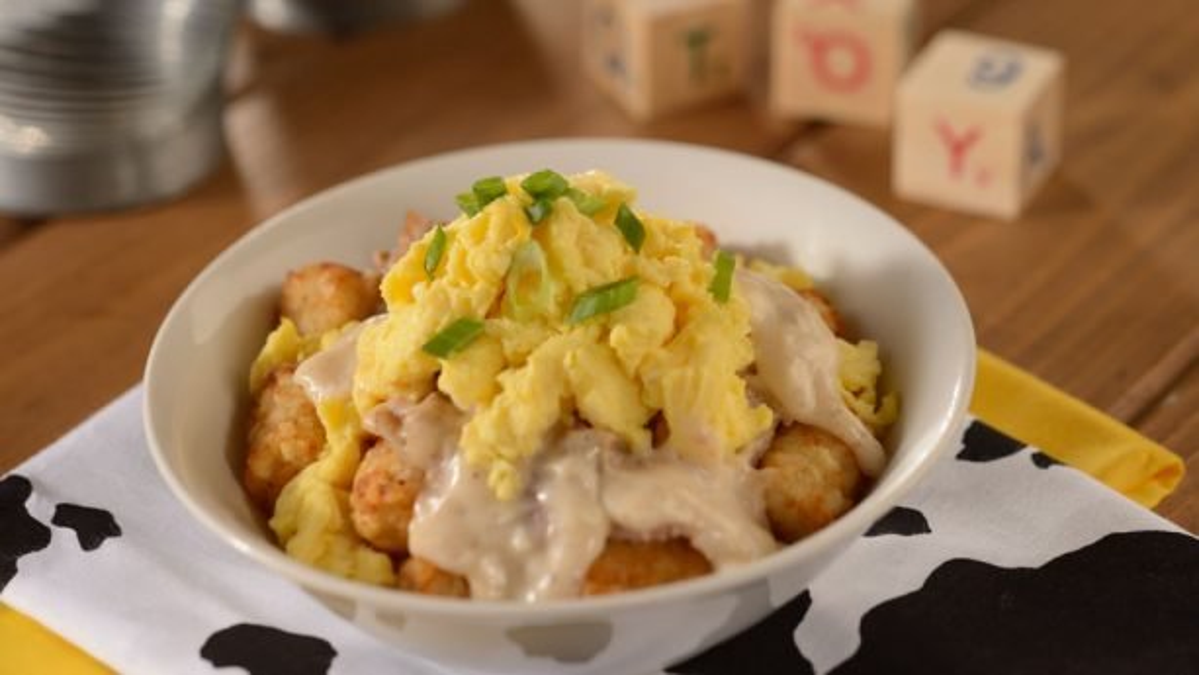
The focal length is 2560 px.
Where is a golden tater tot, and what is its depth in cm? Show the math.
Position in the image: (280, 437)
Opposite edges: (265, 511), (294, 366)
Apparent size = sqrt((294 - 265)^2 + (511 - 366)^2) = 148 px
Actual size: about 3.1 cm
Distance = focal length * actual size / apparent size = 2560 * 3.1 / 148 = 53.6 cm
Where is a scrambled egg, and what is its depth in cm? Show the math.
Position in the image: (544, 355)
Opposite edges: (251, 390), (808, 284)
Apparent size = sqrt((808 - 251)^2 + (390 - 284)^2) = 567 px
Actual size: about 11.5 cm
Distance = focal length * actual size / apparent size = 2560 * 11.5 / 567 = 51.9 cm
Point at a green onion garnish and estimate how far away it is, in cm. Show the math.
Position in the image: (529, 284)
Opposite edges: (525, 319), (531, 239)
Apparent size = sqrt((531 - 525)^2 + (319 - 239)^2) = 80 px
Actual size: about 1.6 cm
Distance = focal length * actual size / apparent size = 2560 * 1.6 / 80 = 51.2 cm
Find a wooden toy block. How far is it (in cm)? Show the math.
Position in the image: (978, 124)
Opposite edges: (930, 202), (1025, 45)
Apparent size = sqrt((1025 - 930)^2 + (202 - 45)^2) = 184 px
Actual size: about 5.2 cm
Distance = focal length * actual size / apparent size = 2560 * 5.2 / 184 = 72.3 cm
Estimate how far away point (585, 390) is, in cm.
51.1
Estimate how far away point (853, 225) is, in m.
0.59
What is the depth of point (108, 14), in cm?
71.8
